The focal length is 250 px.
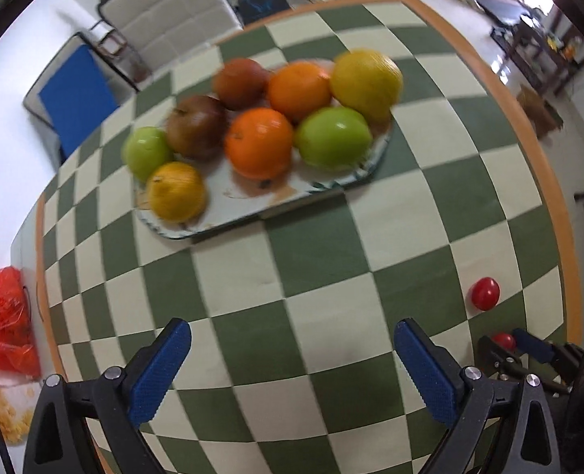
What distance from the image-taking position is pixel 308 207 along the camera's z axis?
22.4cm

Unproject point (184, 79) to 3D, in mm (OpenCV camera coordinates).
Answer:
(-156, -232, 286)

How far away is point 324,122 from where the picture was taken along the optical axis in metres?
0.173

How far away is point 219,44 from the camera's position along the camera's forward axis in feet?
0.938

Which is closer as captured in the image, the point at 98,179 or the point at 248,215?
the point at 248,215

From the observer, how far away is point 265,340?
0.215m

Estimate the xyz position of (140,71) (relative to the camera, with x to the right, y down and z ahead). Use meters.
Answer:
(-0.858, -0.955, 0.985)

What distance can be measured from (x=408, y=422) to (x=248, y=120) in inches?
12.45

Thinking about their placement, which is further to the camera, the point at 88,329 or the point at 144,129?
the point at 88,329

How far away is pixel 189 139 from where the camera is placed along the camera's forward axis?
7.74 inches

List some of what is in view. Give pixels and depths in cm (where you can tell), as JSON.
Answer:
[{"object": "pale rectangular tray", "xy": [245, 204], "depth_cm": 22.0}, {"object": "red plastic bag", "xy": [1, 320]}]

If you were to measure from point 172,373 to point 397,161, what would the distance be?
0.237 metres

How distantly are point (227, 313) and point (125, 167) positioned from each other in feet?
0.815

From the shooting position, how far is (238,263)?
0.754 ft

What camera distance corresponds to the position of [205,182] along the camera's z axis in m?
0.241

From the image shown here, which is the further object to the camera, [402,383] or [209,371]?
[209,371]

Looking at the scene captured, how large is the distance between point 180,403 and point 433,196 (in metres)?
0.350

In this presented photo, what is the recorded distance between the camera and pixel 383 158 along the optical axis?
218mm
